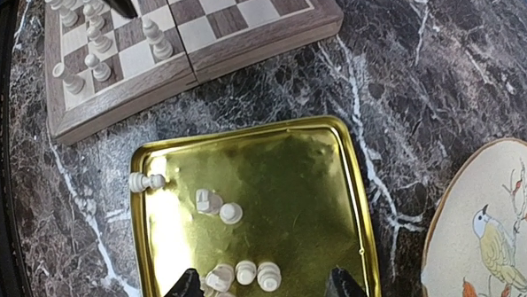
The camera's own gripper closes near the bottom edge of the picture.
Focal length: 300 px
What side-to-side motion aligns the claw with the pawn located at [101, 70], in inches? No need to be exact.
5 left
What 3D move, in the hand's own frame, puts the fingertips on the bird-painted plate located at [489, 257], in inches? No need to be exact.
8 right, 4 down, 3 forward
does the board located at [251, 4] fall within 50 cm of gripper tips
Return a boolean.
true
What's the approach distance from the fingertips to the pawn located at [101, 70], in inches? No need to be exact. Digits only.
7
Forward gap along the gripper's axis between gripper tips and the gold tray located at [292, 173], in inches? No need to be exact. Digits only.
5
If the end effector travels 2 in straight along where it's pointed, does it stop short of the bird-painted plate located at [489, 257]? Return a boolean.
true
